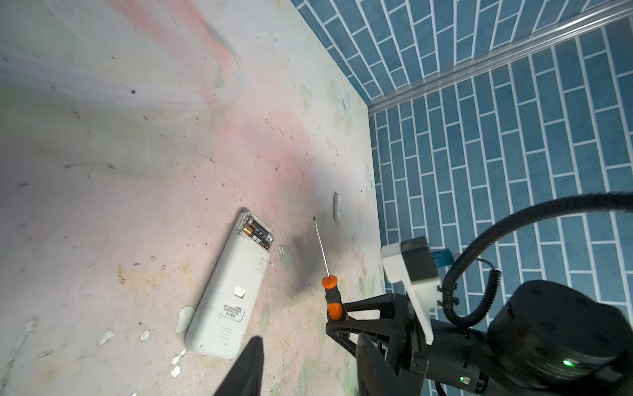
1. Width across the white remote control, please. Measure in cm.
roughly 5.3 centimeters
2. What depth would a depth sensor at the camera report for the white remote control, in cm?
roughly 20.2 centimeters
